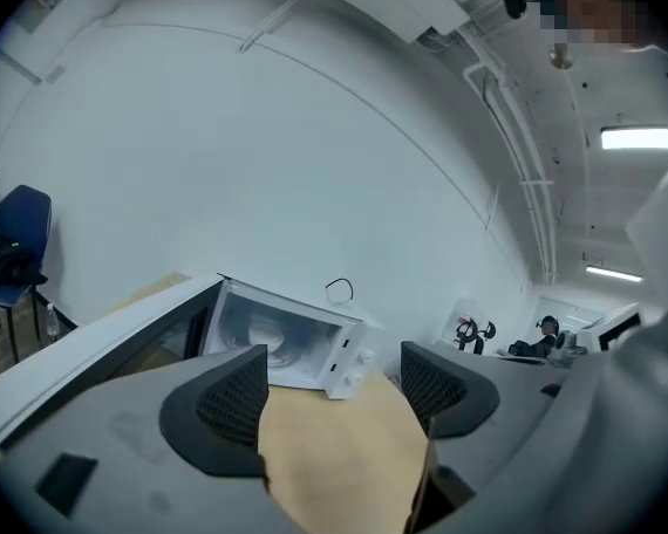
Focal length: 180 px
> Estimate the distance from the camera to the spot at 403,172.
It's about 1.013 metres away.
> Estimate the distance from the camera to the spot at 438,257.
It's about 1.272 metres away.
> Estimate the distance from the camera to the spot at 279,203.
It's about 0.779 metres away.
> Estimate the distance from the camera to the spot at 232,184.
It's about 0.680 metres away.
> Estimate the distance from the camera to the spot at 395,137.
It's about 0.945 metres away.
